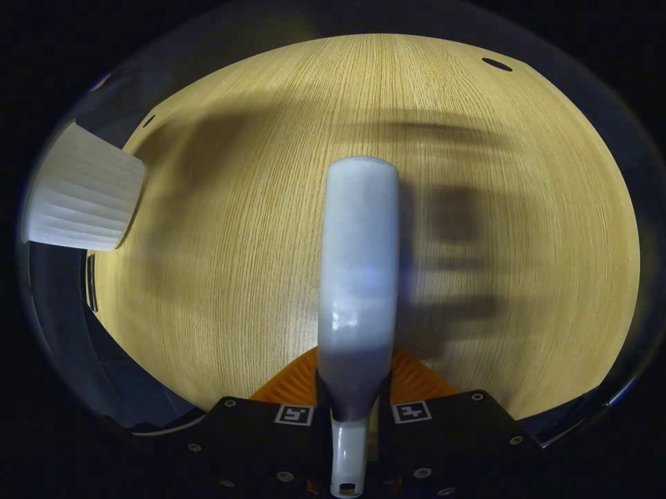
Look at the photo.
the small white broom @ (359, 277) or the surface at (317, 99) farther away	the surface at (317, 99)
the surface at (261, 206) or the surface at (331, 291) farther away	the surface at (261, 206)
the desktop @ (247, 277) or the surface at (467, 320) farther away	the desktop @ (247, 277)
